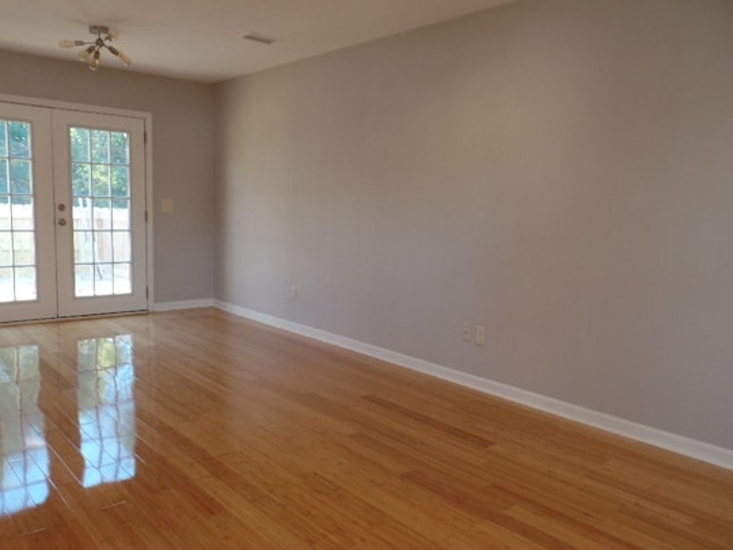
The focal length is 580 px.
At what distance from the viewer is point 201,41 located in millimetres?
4752

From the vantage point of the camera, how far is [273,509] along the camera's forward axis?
7.65ft

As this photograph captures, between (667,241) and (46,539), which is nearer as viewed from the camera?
(46,539)

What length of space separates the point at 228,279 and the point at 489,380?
363cm

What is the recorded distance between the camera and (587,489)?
8.63 feet

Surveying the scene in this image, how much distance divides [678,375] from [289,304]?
3.53 m

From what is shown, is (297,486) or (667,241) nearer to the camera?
(297,486)

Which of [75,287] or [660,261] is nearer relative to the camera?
[660,261]

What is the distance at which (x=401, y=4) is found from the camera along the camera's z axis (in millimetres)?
3785

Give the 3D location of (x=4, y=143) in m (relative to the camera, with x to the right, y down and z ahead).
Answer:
(-3.35, -1.22, 5.28)

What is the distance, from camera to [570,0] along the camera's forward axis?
3.41 m

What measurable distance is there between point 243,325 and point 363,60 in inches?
110

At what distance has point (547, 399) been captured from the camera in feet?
11.9

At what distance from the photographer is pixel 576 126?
3407 millimetres

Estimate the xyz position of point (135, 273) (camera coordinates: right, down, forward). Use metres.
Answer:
(-2.53, -0.01, 6.25)

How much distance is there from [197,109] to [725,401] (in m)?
5.69

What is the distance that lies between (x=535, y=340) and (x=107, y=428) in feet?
8.43

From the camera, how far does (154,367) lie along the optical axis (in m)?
4.24

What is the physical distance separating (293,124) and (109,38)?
5.59 feet

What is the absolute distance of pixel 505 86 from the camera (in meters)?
3.75

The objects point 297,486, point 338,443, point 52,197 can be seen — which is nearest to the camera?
point 297,486

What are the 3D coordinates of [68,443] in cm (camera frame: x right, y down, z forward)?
(-151, 86, 287)

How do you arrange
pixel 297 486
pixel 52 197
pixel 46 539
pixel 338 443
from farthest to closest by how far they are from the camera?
pixel 52 197, pixel 338 443, pixel 297 486, pixel 46 539
